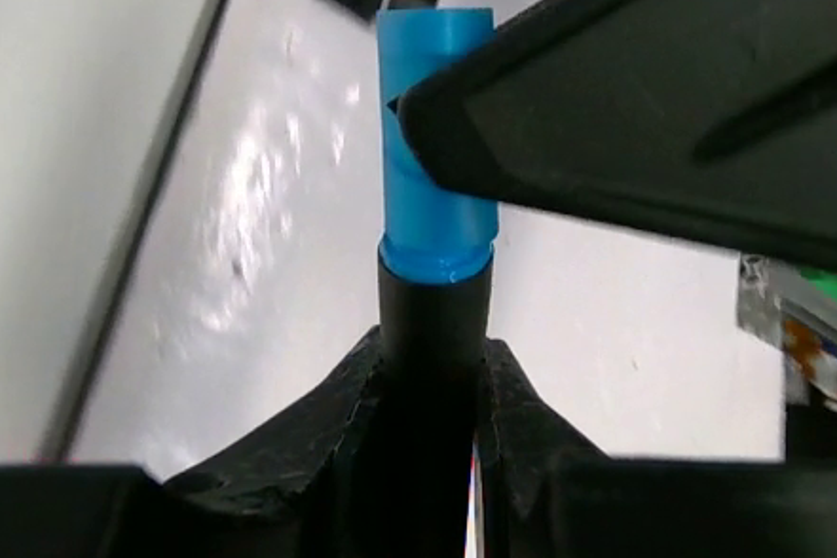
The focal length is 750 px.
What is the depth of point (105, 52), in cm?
35.1
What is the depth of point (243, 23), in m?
0.397
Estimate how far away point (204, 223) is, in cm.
36.5
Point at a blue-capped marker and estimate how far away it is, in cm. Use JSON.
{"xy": [435, 251], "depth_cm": 10.0}
